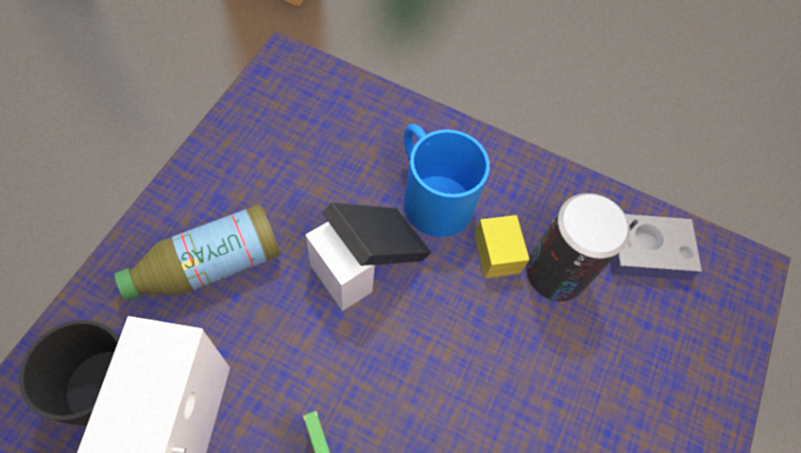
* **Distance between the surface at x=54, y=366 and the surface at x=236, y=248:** 18.8 cm
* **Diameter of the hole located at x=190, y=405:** 2.1 cm
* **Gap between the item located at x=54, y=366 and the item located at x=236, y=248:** 3.8 cm
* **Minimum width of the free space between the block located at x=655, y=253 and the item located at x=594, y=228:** 2.9 cm
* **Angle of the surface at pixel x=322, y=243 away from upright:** 90 degrees
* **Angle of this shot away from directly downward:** 27 degrees
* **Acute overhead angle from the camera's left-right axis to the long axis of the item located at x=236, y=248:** 26 degrees
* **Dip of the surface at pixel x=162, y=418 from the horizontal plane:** 0 degrees
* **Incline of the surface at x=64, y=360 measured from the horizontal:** 84 degrees
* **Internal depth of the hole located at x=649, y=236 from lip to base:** 1.2 cm
